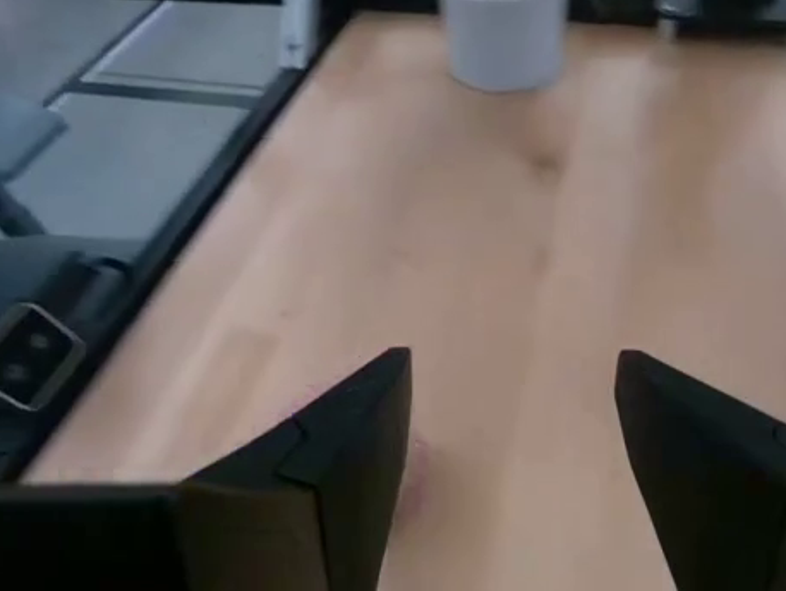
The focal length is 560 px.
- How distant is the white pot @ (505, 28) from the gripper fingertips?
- 34.6cm.
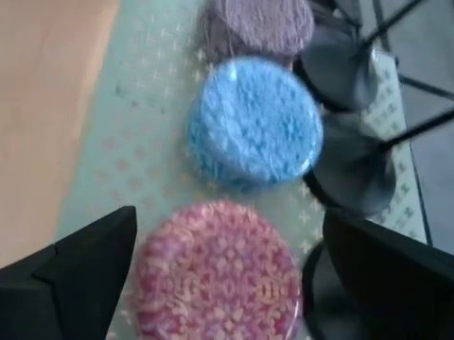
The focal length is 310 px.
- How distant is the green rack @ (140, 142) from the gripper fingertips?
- 20.6cm.
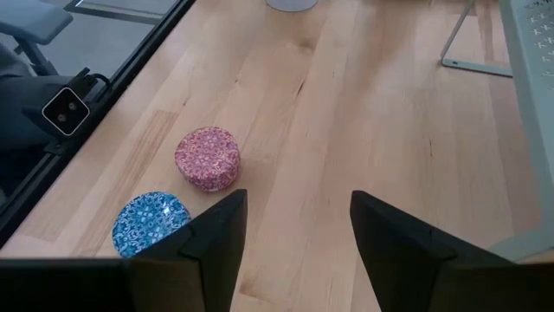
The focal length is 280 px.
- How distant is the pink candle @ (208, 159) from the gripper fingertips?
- 17.7cm.
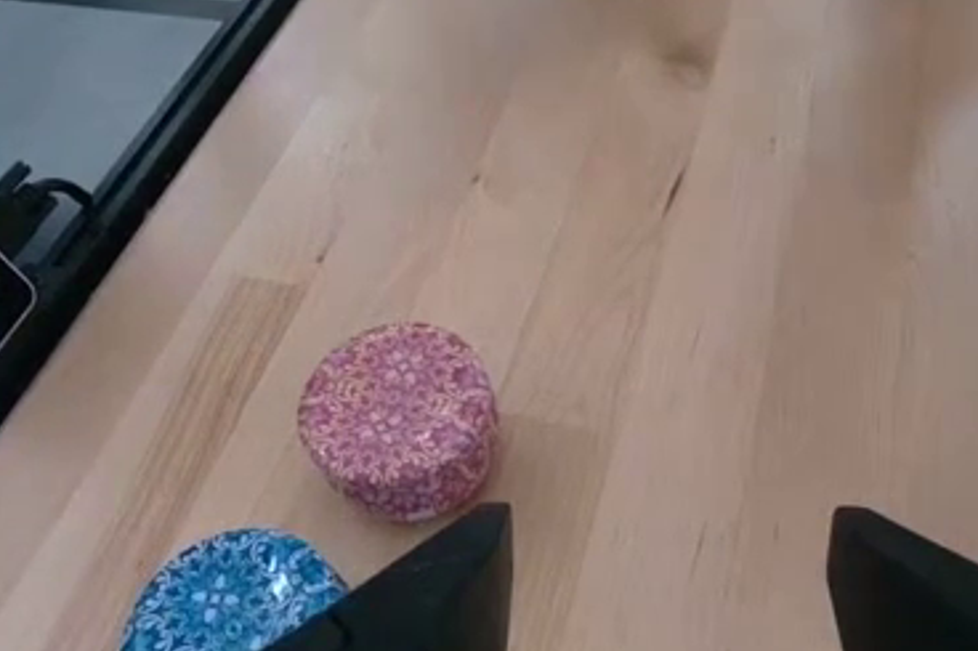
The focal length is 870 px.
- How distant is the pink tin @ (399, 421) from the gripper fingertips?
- 17.8cm.
